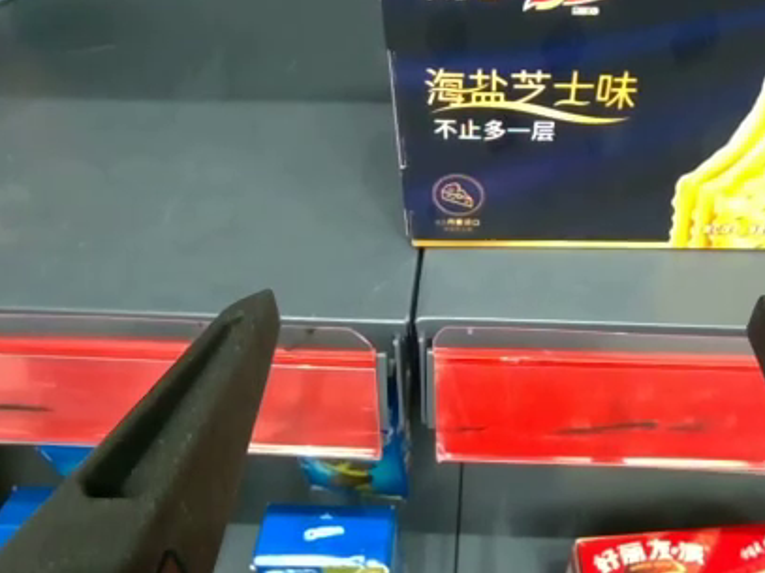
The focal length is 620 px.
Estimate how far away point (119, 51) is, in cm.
32.2
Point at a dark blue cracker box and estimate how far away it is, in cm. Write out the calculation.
Pixel: (324, 558)
Endpoints: (254, 561), (399, 565)
Apparent span = sqrt((399 - 254)**2 + (565 - 561)**2) = 145 px
Physical span ~ 10.4 cm
Depth = focal length * physical span / apparent span = 620 * 10.4 / 145 = 44.5 cm
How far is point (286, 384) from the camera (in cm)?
20.5
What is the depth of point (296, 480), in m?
0.557
